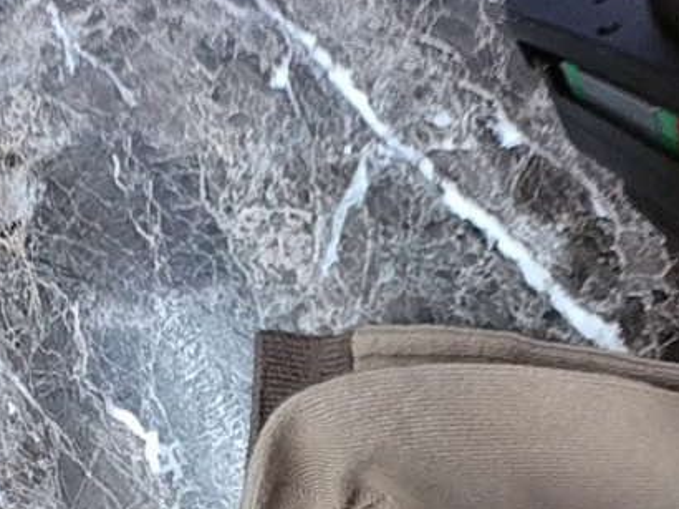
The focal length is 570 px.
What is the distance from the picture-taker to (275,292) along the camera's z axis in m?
0.157

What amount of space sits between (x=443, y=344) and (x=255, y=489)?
59mm

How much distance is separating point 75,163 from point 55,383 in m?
0.075

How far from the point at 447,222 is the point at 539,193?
0.027 metres

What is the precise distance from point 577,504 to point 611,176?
0.088m

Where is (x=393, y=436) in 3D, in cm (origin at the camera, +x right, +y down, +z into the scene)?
(1.2, 4.1, 12.3)

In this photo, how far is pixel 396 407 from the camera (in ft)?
0.400

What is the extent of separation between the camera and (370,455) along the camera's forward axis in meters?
0.124

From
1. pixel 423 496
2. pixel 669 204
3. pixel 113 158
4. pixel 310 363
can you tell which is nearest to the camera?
pixel 669 204

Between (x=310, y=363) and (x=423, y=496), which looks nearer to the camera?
(x=423, y=496)

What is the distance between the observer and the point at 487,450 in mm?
120

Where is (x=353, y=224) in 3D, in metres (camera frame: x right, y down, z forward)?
(0.004, -0.008, 0.156)

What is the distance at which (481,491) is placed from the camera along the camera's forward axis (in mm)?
121

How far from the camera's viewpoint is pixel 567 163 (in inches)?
5.82

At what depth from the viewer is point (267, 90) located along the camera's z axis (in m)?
0.172

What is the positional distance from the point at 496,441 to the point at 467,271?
4.7 centimetres

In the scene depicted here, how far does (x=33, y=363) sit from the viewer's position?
0.169m

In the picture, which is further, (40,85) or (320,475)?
(40,85)

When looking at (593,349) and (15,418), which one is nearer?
(593,349)

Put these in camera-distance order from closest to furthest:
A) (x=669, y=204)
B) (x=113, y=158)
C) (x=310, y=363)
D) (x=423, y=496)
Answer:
(x=669, y=204) → (x=423, y=496) → (x=310, y=363) → (x=113, y=158)

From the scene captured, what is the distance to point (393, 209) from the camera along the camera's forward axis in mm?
155

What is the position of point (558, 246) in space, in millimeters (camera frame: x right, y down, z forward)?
(58, -3, 143)

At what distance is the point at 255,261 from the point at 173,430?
5.5cm
